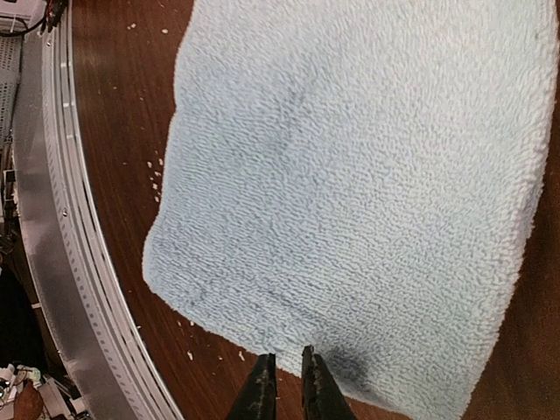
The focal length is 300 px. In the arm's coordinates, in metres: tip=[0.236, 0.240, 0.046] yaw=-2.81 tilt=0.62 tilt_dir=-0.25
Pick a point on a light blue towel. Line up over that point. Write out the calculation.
Light blue towel: pixel (356, 153)
Spot straight below the gripper: (307, 349)
Error right in the picture ≈ 0.015 m
Error up in the picture ≈ 0.072 m
Picture right, in the arm's axes = (cos(yaw), sin(yaw)) = (cos(-2.81), sin(-2.81)) = (-0.946, -0.326)
Picture up, in the arm's axes = (-sin(yaw), cos(yaw)) = (0.326, -0.946)
Move = error right × picture right + error up × picture up = 0.015 × (-0.946, -0.326) + 0.072 × (0.326, -0.946) = (0.009, -0.073) m
New position = tip + move = (0.236, 0.240) + (0.009, -0.073) = (0.245, 0.167) m
Distance to move = √(0.009² + (-0.073)²) = 0.074 m
Lined up already (within 0.02 m)? 0.074 ≥ 0.02, so no
